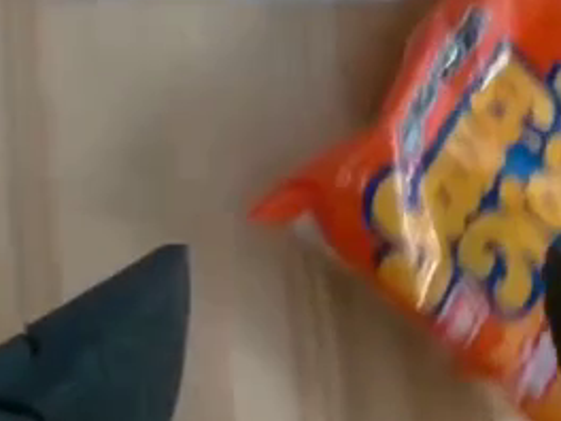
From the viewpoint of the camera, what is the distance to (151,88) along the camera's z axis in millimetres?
164

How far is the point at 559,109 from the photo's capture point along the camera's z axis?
17.0cm

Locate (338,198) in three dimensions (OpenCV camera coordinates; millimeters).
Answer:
(13, -3, 148)

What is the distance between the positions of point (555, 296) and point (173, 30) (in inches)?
4.32

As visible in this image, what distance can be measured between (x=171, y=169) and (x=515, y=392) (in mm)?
96

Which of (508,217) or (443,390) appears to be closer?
(508,217)

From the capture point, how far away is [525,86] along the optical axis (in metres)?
0.167

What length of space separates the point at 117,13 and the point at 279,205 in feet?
0.196

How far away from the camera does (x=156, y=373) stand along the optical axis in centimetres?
8.7

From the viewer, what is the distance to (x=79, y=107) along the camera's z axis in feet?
0.514

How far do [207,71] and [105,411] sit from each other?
11.3 cm

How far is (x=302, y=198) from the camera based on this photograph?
152 millimetres

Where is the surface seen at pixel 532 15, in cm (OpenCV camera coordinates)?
(6.5, -5.0, 17.1)

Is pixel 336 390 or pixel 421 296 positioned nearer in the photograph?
pixel 421 296

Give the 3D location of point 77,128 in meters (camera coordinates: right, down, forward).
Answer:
(-0.045, -0.019, 0.156)

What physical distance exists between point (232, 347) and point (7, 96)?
7.6cm

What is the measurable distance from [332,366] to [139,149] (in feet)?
0.235

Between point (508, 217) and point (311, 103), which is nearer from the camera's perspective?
point (508, 217)

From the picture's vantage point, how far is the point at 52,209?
5.96 inches

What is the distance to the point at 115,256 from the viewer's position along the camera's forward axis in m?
0.156

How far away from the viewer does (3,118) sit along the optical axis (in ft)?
0.489
